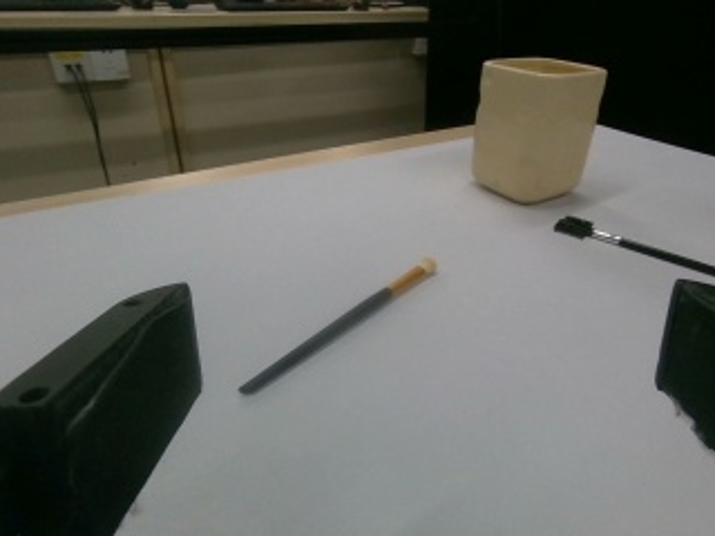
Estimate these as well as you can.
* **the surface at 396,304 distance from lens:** 0.30 m.
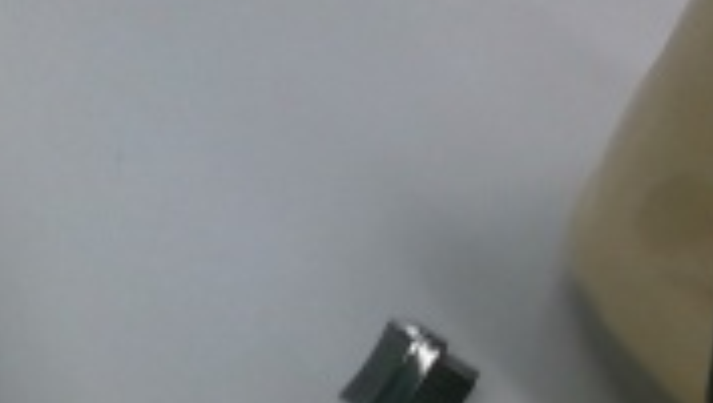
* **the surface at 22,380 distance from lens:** 0.21 m.
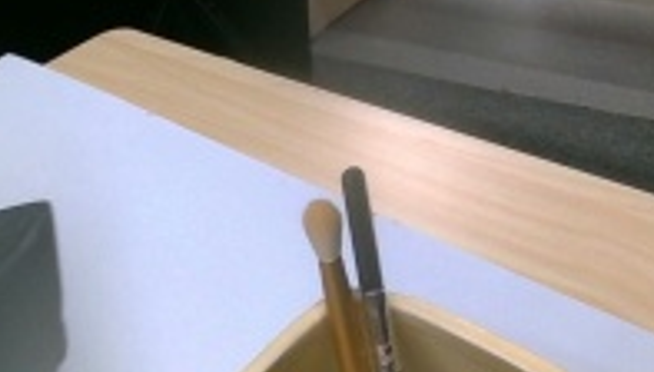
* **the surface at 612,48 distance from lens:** 1.69 m.
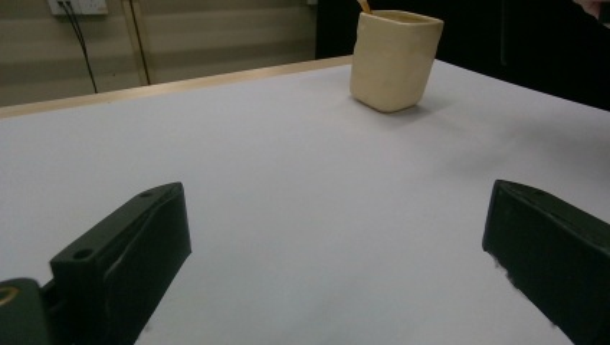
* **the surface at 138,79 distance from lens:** 1.40 m.
